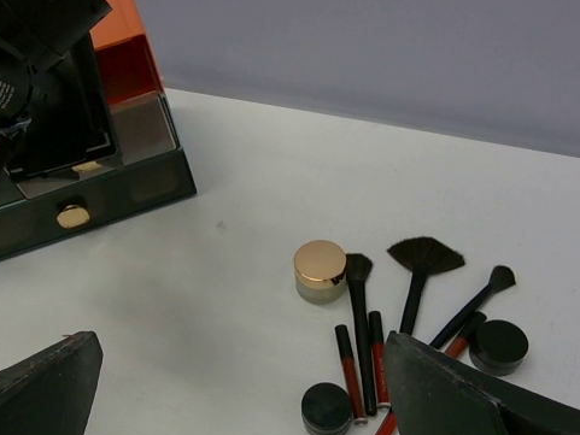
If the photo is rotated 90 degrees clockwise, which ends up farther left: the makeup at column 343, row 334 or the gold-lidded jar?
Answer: the makeup
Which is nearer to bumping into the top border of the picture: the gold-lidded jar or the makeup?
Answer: the gold-lidded jar
